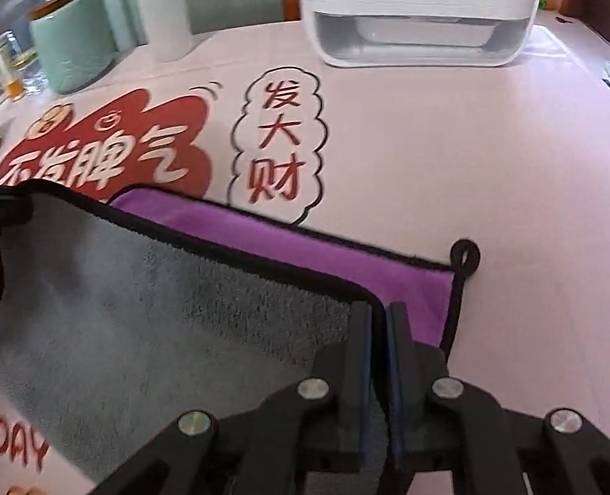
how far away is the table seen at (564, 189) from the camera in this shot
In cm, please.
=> Approximately 26.3cm.
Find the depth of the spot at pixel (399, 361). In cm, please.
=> Approximately 8.5cm.
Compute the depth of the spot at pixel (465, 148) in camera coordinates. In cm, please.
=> Its depth is about 29.9cm.
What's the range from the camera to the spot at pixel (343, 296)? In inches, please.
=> 5.5in, roughly.
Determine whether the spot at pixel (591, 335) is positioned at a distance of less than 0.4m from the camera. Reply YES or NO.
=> YES
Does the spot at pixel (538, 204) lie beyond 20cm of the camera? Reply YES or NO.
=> YES
